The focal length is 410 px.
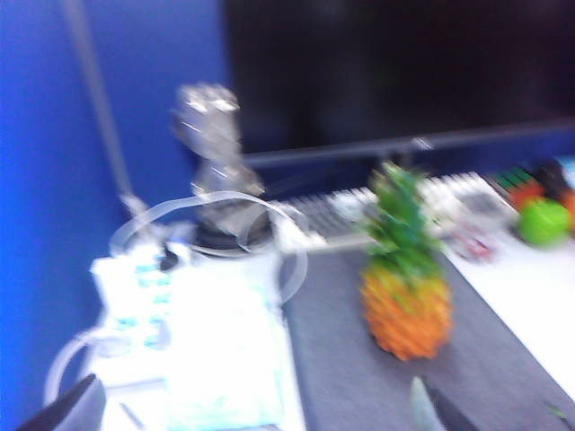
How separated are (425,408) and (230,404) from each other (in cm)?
36.8

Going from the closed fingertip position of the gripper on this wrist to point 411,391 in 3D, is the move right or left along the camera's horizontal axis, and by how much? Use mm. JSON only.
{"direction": "right", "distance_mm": 134}

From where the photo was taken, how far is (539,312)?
22.47 inches

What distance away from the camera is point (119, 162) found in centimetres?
74.5

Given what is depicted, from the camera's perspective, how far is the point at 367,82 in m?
0.617

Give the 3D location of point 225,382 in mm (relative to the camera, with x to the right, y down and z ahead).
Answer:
(-73, 172, 424)

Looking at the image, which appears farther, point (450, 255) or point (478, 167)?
point (478, 167)

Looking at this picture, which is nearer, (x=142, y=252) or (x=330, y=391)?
(x=330, y=391)

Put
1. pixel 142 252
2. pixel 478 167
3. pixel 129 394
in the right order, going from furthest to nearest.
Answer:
1. pixel 478 167
2. pixel 142 252
3. pixel 129 394

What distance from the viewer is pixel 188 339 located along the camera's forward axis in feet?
1.561

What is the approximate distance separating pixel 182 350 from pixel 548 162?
2.473 feet

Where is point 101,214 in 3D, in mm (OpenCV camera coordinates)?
(-307, -4, 651)

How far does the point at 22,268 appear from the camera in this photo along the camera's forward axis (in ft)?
1.351

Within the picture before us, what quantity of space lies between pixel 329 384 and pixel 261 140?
1.189 feet

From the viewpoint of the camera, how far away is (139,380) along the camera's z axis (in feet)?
1.571

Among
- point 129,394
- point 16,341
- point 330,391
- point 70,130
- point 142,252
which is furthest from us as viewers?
point 142,252

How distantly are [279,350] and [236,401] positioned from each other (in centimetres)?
12.2

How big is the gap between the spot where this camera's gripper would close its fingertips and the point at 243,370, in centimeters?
36.7

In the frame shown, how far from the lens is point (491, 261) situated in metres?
0.680

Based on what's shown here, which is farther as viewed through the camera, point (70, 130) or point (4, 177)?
point (70, 130)

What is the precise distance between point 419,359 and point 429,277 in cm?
11.1

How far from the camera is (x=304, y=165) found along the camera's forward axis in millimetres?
816

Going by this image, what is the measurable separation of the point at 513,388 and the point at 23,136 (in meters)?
0.596

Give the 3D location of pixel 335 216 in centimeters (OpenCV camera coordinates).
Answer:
(7.4, 0.0, 74.3)

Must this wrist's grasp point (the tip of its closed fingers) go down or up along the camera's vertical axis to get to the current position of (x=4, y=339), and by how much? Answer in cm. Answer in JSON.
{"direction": "down", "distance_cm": 7.3}

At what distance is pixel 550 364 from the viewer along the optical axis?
49.1 centimetres

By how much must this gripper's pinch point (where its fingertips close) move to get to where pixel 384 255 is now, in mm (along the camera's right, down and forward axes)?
(110, 6, 362)
